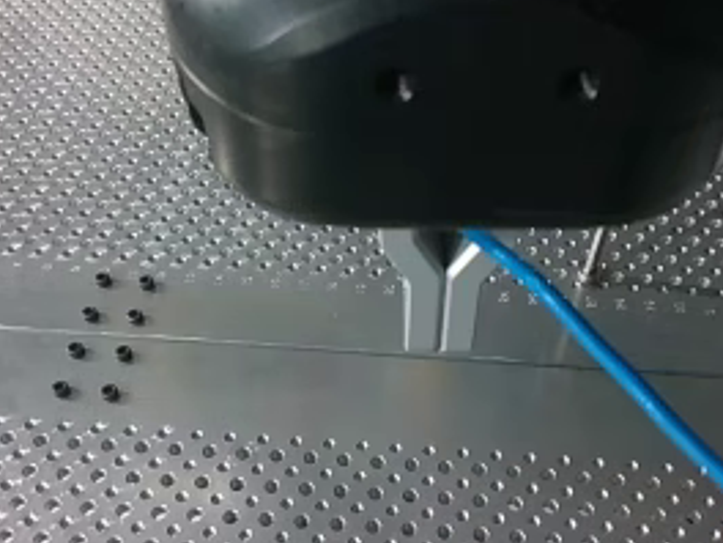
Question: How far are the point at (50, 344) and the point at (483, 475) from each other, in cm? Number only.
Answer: 28.8

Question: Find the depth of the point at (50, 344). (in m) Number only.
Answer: 0.544

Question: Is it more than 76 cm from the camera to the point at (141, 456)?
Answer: No

